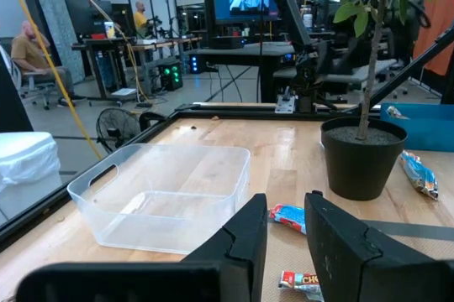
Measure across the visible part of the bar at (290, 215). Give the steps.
Physical size ≈ 3.0 cm
Edge pixels: (286, 225), (295, 206)
Apparent size = √((295 − 286)² + (225 − 206)²) = 21 px
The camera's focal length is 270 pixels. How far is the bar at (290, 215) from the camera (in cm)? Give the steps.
Depth = focal length × physical size ÷ apparent size = 270 × 3.0 ÷ 21 = 38.6 cm
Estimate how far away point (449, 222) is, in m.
0.37
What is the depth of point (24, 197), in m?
1.31
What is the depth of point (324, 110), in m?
0.80
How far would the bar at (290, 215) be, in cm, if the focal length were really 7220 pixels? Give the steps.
Depth = focal length × physical size ÷ apparent size = 7220 × 3.0 ÷ 21 = 1031.4 cm
